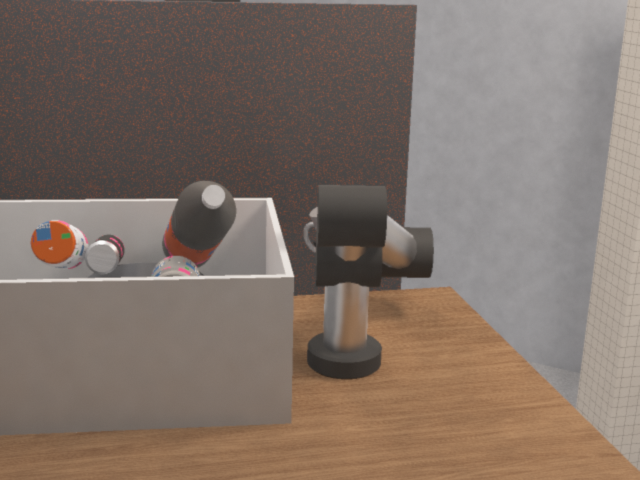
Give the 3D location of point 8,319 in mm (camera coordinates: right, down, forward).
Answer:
(-404, 103, 1153)

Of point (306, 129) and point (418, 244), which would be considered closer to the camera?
point (418, 244)

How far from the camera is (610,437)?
8.987ft

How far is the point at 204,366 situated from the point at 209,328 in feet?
0.185

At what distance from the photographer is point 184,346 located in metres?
1.195

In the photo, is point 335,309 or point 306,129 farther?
point 306,129

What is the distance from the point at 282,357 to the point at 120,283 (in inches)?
9.50

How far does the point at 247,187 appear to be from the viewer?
6.501ft

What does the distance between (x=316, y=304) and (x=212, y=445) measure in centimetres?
53.0

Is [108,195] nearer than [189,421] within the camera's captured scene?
No

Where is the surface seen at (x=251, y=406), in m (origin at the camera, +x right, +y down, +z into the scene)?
(-0.095, 0.232, 1.236)

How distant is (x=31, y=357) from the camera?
1173 millimetres

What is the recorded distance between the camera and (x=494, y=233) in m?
3.532

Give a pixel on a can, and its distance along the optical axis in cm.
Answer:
(104, 254), 139.6 cm

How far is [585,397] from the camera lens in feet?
9.383

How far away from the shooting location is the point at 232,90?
1908 millimetres

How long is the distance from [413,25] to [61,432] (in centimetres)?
118.5

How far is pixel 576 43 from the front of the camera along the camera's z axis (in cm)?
319.4
